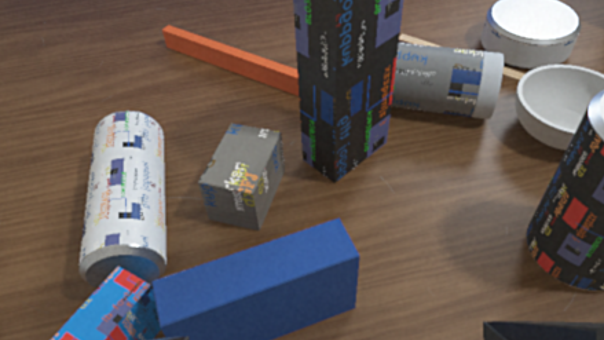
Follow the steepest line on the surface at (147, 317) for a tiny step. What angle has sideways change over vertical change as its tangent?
approximately 0 deg
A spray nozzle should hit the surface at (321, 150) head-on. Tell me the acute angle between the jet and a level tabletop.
approximately 0 deg
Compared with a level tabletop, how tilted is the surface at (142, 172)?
approximately 40 deg
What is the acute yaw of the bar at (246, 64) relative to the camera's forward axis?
approximately 55 deg
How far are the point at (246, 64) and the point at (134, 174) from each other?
approximately 18.3 centimeters
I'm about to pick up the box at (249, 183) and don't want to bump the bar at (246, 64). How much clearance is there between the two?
approximately 9.1 centimeters
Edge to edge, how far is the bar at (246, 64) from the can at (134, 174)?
approximately 11.7 centimeters
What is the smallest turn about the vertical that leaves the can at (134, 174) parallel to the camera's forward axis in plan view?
approximately 9 deg
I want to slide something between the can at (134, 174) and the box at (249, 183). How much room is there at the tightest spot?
approximately 2.8 centimeters
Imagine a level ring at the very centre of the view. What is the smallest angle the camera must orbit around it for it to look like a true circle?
approximately 42 deg
